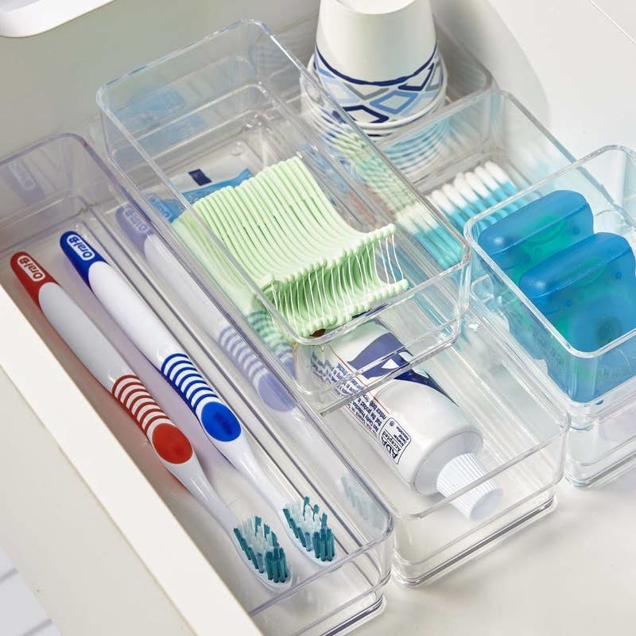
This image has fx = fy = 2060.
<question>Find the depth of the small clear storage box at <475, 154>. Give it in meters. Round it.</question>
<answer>0.87</answer>
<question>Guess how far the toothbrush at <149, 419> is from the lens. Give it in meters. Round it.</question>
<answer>0.77</answer>
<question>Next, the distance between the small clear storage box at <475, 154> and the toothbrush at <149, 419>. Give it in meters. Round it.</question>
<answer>0.19</answer>
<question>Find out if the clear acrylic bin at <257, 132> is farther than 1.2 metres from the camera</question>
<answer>no</answer>
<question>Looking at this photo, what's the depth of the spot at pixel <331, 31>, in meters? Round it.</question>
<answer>0.83</answer>
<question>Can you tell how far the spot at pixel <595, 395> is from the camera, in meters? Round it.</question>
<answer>0.77</answer>
